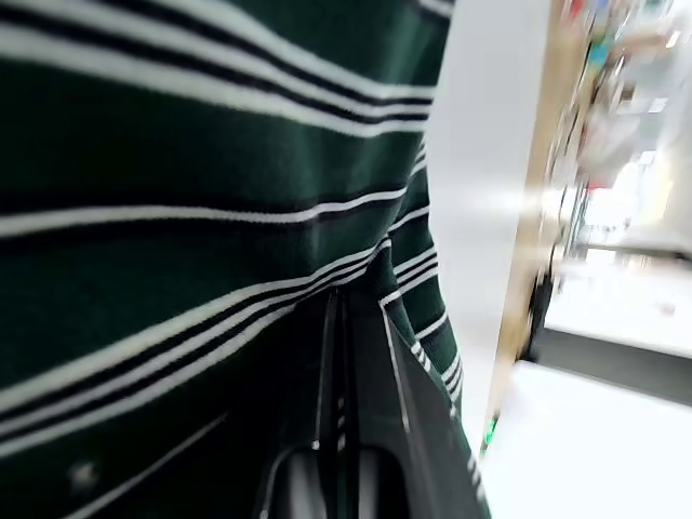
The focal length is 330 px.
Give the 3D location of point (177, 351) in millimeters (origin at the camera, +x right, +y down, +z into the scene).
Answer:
(-33, 14, 65)

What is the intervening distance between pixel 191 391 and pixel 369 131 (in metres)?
0.072

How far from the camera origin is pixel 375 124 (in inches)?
3.23

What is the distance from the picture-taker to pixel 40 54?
45 millimetres

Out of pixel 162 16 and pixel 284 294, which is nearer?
pixel 162 16

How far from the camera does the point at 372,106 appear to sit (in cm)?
7.9

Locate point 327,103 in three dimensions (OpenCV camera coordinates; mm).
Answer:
(-4, -39, 72)

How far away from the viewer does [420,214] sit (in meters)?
0.116

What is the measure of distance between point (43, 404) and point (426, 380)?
6.7 cm

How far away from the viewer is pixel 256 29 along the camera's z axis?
2.51 inches

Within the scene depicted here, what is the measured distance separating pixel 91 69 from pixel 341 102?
0.149 ft

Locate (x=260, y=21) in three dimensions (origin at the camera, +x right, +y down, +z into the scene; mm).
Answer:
(-16, -50, 64)

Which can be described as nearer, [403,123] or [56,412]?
[56,412]

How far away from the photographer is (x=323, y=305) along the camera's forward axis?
0.268ft

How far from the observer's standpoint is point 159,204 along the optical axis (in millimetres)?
60

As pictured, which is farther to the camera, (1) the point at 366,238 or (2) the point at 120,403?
(1) the point at 366,238

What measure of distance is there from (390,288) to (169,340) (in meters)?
0.063

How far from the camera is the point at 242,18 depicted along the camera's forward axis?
6.2 centimetres

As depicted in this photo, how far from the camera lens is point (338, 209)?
8.4 centimetres

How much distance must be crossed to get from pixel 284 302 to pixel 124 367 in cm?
3.4

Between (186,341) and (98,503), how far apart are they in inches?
1.40
